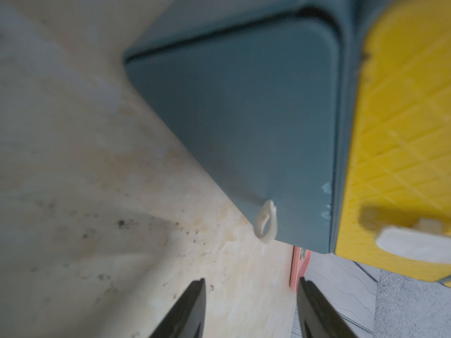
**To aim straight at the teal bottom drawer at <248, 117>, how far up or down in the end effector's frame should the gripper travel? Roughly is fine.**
8 centimetres up

